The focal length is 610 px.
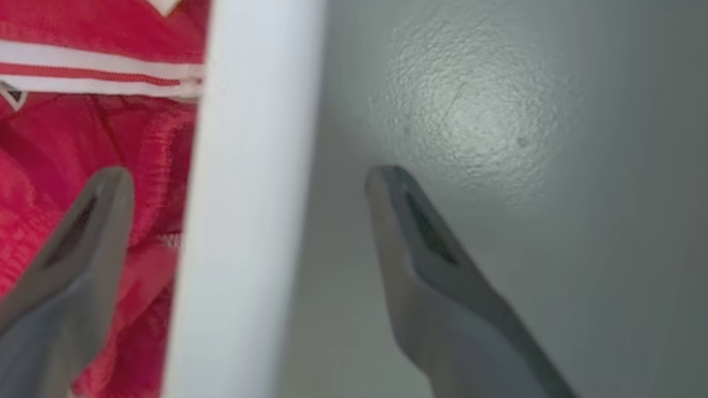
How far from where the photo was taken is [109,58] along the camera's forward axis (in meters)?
0.15

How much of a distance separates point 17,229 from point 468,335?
120 mm

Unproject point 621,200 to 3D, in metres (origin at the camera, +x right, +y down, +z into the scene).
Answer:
(0.081, 0.000, 0.208)

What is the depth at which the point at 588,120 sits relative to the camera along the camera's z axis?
0.675 feet

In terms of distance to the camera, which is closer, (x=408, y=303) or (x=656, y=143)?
(x=408, y=303)

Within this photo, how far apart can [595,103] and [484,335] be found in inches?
5.67

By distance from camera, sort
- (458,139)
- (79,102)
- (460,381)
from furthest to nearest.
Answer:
(458,139) > (79,102) > (460,381)

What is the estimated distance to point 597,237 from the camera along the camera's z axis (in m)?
0.21

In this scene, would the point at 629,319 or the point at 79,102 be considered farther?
the point at 629,319

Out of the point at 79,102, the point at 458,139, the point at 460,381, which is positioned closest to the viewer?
the point at 460,381

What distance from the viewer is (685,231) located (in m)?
0.21

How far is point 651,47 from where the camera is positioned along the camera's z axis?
0.20 m

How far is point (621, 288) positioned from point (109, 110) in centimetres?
16.8

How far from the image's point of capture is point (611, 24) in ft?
0.66

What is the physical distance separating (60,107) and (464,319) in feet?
0.42

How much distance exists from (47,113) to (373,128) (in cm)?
10.4

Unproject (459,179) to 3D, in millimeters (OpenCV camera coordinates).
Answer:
(33, -7, 208)

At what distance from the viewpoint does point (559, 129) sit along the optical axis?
0.21 meters

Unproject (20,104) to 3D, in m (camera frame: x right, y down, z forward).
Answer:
(-0.089, -0.025, 0.147)

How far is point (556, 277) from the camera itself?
0.700ft

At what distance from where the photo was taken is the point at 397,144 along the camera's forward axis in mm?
205

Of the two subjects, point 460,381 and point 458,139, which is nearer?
point 460,381

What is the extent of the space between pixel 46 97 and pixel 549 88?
15.4 cm
